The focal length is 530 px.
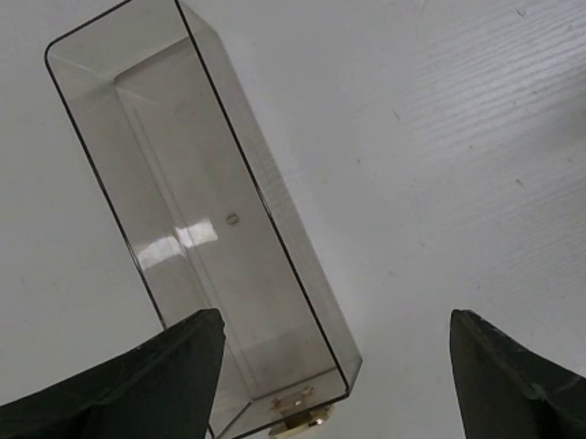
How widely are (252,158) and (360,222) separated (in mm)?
74

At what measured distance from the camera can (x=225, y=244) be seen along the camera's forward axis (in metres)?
0.334

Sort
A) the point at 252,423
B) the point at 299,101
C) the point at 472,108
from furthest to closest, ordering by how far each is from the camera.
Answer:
the point at 299,101
the point at 472,108
the point at 252,423

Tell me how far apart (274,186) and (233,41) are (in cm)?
9.0

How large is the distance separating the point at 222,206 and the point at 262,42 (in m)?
0.100

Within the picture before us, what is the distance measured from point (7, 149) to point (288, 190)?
18.8 centimetres

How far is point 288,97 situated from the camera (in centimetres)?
32.4

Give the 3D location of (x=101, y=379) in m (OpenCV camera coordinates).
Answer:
(-0.034, 0.028, 0.096)

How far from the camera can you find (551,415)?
7.0 centimetres

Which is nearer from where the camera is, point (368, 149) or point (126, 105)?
point (368, 149)

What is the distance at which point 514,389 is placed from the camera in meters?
0.083

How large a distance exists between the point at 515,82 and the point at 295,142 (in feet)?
0.429

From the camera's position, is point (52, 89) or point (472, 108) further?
point (52, 89)

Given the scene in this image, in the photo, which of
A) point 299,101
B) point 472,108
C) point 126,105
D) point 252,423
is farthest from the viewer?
point 126,105

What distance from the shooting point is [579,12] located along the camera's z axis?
28.5 centimetres

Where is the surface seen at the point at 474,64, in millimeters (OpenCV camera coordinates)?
(103, -87, 298)

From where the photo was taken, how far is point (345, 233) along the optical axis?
317 millimetres

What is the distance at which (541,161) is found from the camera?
0.950 feet

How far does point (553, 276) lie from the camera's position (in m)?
0.288

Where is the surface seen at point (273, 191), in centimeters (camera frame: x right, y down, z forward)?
(-1.1, -1.6, 32.3)

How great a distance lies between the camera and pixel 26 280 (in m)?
0.368

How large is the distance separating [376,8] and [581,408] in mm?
282

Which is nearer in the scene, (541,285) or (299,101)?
(541,285)
